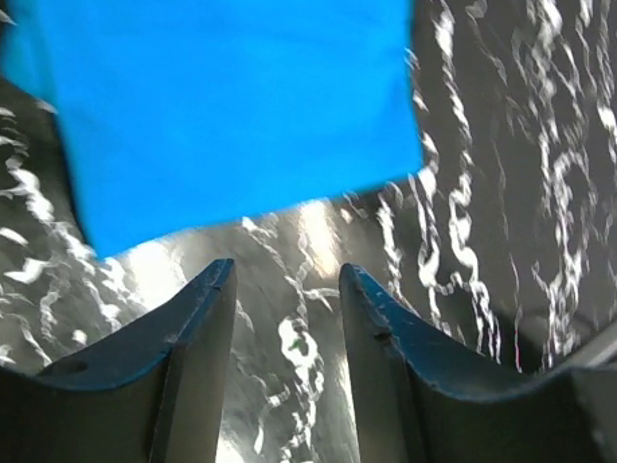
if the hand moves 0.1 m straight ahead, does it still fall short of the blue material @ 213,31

yes

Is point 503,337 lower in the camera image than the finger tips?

yes

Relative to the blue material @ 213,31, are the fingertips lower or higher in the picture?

lower

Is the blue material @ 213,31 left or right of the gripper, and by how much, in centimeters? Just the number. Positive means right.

-4.3

